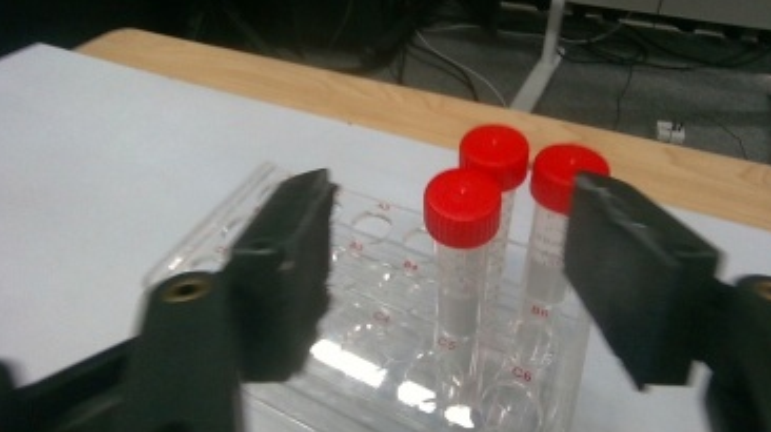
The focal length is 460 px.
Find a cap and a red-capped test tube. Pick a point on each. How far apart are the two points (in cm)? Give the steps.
Cap: at (491, 144), depth ≈ 13.6 cm
Red-capped test tube: at (462, 197), depth ≈ 12.1 cm
Gap across the image ≈ 1.9 cm
Depth gap = 13.6 - 12.1 = 1.5 cm
Straight-line distance = sqrt(gap across the image^2 + depth gap^2) = sqrt(1.9^2 + 1.5^2) = 2.4 cm
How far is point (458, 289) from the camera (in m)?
0.137
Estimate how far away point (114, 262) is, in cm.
27.0
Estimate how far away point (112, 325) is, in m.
0.239
